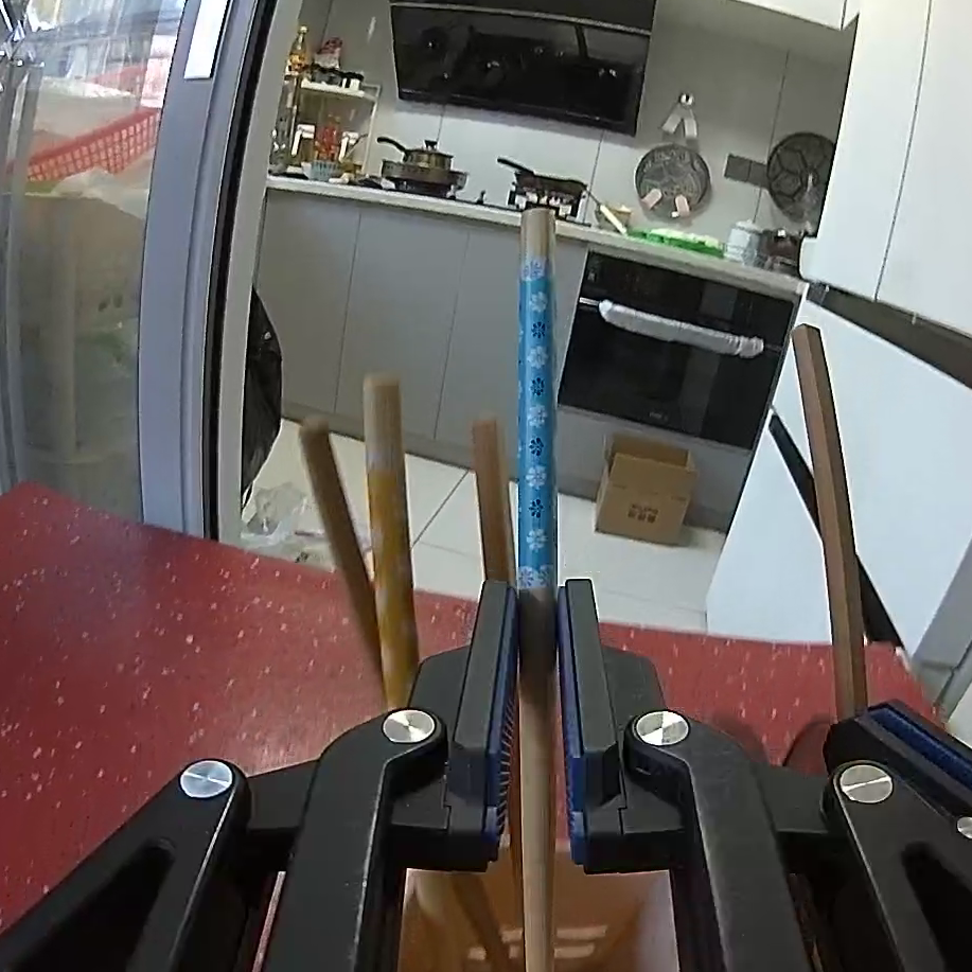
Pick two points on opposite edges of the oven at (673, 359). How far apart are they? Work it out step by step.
True span ~ 45.0 cm
Edges: (657, 429), (693, 275)
Apparent span = sqrt((693 - 657)**2 + (429 - 275)**2) = 158 px
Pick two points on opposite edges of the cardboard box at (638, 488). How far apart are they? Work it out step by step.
True span ~ 24.9 cm
Edges: (602, 481), (690, 498)
Apparent span = sqrt((690 - 602)**2 + (498 - 481)**2) = 90 px
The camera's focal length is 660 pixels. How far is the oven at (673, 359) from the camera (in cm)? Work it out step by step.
Depth = focal length * true span / apparent span = 660 * 45.0 / 158 = 188.0 cm
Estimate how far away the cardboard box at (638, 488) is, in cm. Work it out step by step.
Depth = focal length * true span / apparent span = 660 * 24.9 / 90 = 182.6 cm
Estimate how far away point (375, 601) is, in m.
0.123
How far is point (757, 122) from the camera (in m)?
2.020
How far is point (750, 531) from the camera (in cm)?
124.4
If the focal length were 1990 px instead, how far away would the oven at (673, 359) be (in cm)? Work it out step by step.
Depth = focal length * true span / apparent span = 1990 * 45.0 / 158 = 566.8 cm
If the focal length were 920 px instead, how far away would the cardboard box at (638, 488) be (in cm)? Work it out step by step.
Depth = focal length * true span / apparent span = 920 * 24.9 / 90 = 254.5 cm
